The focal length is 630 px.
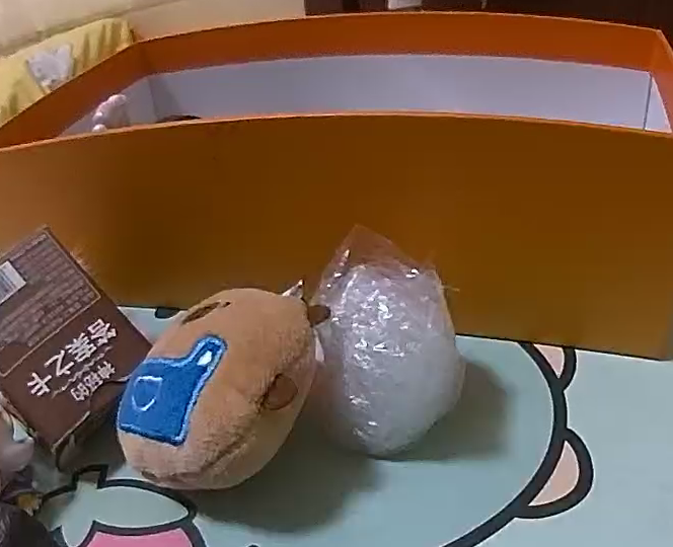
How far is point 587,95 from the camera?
0.239 m

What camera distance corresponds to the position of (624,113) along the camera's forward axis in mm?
236

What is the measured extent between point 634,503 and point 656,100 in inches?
6.09

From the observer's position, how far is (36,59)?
758 mm

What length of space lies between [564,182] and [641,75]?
0.418ft

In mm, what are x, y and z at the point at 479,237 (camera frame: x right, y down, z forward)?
(35, -9, 153)

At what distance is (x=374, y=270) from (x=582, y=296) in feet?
0.181

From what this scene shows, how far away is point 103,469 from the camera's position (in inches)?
6.08

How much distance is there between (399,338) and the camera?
0.431ft

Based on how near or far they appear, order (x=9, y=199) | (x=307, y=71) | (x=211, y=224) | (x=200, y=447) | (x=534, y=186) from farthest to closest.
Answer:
1. (x=307, y=71)
2. (x=9, y=199)
3. (x=211, y=224)
4. (x=534, y=186)
5. (x=200, y=447)

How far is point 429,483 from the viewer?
0.135 metres

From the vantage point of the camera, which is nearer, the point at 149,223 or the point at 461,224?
the point at 461,224

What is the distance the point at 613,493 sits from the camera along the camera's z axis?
124 millimetres

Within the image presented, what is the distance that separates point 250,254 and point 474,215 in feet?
0.219

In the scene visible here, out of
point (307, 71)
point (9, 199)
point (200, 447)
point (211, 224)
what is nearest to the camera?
point (200, 447)

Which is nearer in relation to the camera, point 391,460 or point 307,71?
point 391,460

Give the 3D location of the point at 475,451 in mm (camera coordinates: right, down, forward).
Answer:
(33, 42, 141)

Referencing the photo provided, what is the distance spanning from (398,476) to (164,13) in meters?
0.954

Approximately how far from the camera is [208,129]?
159 millimetres

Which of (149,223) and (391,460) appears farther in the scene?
(149,223)

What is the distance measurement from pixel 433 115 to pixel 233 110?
0.186 meters

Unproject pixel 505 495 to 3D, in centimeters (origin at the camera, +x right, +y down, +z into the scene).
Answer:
(3.7, 4.9, 12.9)

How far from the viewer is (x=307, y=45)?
0.272 meters
